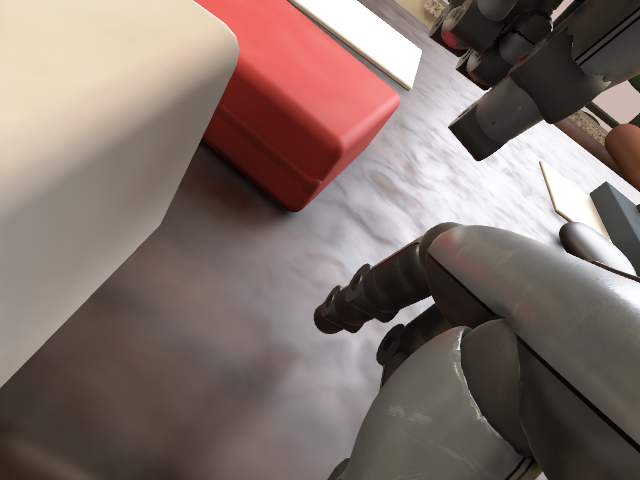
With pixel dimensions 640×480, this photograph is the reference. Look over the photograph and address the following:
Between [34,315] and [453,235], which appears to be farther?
[453,235]

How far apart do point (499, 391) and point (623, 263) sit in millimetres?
485

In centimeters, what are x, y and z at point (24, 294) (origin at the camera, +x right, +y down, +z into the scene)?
(-5.2, 1.0, 8.1)

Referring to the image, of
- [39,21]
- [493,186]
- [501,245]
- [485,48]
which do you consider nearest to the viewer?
[39,21]

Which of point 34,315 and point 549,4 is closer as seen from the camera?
point 34,315

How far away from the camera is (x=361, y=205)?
0.334m

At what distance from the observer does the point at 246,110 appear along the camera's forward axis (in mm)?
255

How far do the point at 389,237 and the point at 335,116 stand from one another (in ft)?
0.338

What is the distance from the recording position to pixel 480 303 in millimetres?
93

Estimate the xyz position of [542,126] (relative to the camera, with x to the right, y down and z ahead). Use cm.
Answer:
(43.7, -22.3, 89.3)

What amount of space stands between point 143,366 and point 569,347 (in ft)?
0.497

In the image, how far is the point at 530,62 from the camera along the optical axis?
0.144 metres

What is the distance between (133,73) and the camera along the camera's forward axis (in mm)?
81

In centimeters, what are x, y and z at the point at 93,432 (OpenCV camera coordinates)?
(-7.5, 6.3, 15.0)

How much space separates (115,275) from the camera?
0.191 meters

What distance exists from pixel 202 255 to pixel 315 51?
0.565 feet

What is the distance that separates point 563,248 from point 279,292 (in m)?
0.400

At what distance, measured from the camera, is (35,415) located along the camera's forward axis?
5.68 inches

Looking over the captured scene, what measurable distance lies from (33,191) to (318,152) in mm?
196

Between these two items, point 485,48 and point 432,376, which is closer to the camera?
point 432,376

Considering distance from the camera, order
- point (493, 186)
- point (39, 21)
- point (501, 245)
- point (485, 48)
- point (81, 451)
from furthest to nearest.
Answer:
point (493, 186) > point (485, 48) > point (81, 451) > point (501, 245) > point (39, 21)

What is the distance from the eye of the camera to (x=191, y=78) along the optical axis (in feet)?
0.317

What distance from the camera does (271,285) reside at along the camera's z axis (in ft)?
0.769
